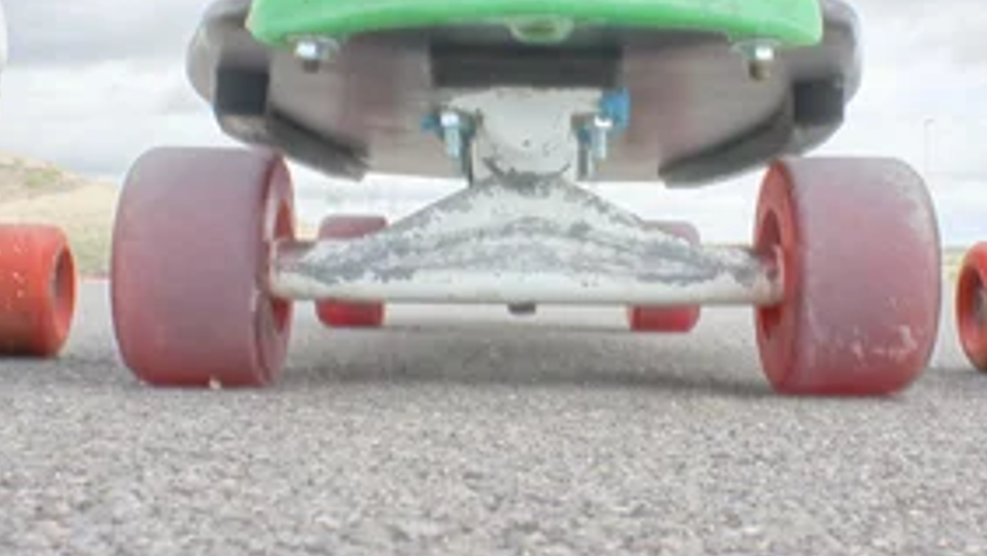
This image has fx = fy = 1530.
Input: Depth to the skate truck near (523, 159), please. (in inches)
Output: Approx. 19.9 inches
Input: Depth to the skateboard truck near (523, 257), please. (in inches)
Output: Approx. 18.8 inches
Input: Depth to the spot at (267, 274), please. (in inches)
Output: Approx. 19.1 inches
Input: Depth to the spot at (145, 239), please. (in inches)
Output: Approx. 18.4 inches
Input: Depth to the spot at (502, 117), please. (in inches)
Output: Approx. 20.1 inches
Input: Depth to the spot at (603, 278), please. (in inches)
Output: Approx. 18.6 inches
